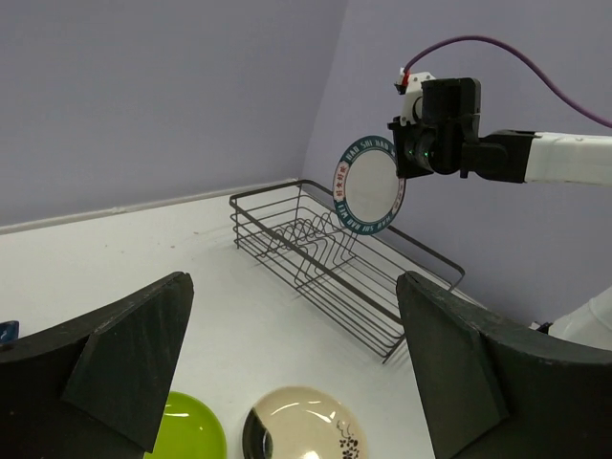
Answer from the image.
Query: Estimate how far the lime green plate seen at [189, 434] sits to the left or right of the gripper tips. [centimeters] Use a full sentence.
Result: The left/right gap between the gripper fingers and the lime green plate seen at [189, 434] measures 12.8cm to the left.
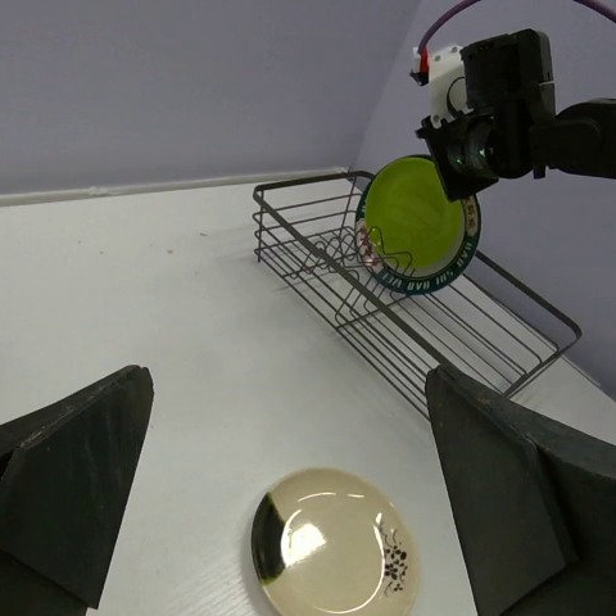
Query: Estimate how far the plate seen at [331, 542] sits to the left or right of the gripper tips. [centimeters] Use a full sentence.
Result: The left/right gap between the gripper fingers and the plate seen at [331, 542] measures 2.7cm to the right.
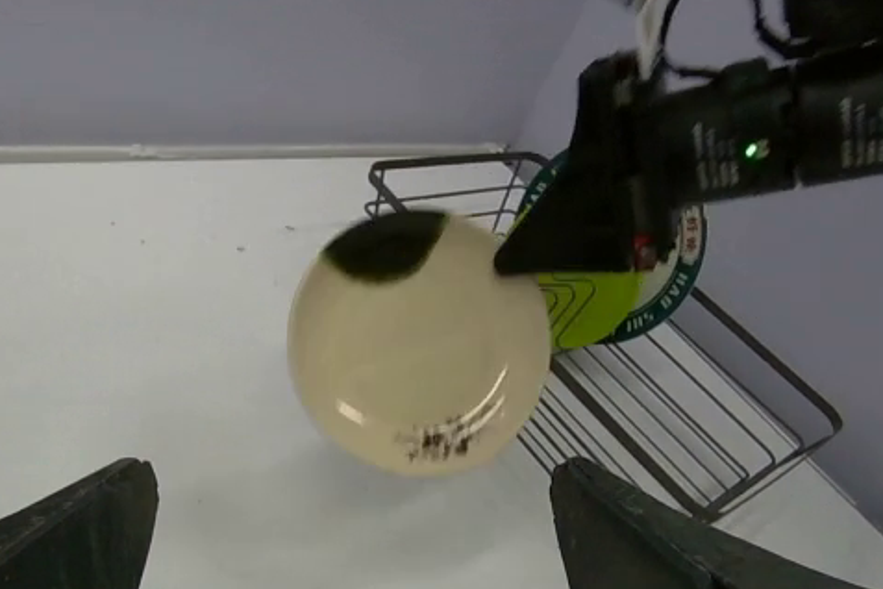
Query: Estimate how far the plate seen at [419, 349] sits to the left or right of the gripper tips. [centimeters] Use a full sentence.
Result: The left/right gap between the gripper fingers and the plate seen at [419, 349] measures 2.8cm to the right.
